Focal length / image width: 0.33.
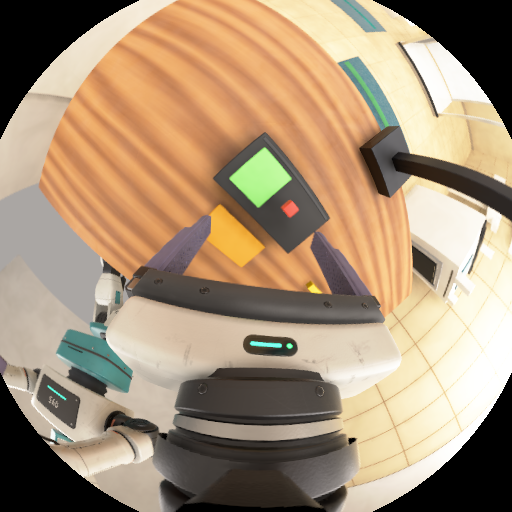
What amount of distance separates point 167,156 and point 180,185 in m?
0.05

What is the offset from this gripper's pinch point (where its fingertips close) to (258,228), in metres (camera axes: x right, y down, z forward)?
(-0.004, -0.016, 0.077)

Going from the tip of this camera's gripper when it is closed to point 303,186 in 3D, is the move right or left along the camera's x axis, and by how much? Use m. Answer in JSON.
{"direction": "right", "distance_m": 0.056}

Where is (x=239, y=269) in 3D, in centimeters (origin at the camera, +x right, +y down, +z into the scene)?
(-3.1, 2.6, 32.1)

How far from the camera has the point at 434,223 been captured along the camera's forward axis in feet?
2.55

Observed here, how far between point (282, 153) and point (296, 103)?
10.8cm

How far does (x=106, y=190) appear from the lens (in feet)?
0.65

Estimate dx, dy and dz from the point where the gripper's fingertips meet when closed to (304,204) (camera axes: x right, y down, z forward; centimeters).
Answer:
(6.1, -4.3, 2.0)

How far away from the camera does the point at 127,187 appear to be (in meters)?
0.21

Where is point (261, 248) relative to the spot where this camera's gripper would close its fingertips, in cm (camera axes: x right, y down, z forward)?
(0.2, 1.7, 9.1)

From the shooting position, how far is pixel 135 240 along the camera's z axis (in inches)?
10.10

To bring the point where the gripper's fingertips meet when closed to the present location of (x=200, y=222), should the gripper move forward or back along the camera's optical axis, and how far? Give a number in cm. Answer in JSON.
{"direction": "back", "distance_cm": 3.4}

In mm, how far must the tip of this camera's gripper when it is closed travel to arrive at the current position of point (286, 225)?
51

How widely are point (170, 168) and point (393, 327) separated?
1916 millimetres

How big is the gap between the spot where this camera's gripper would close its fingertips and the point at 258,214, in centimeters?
3.3

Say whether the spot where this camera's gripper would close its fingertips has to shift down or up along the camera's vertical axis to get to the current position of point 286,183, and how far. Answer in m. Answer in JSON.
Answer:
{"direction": "up", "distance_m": 0.064}

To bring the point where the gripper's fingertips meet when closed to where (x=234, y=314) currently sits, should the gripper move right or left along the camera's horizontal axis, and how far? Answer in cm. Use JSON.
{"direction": "left", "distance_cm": 1.7}

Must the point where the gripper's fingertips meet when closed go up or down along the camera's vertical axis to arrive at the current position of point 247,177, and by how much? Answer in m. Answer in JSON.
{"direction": "up", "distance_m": 0.067}

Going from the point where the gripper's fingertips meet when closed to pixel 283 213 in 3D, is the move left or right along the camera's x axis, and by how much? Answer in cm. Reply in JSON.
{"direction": "right", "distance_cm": 3.0}

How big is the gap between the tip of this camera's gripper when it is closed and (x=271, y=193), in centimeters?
5.2
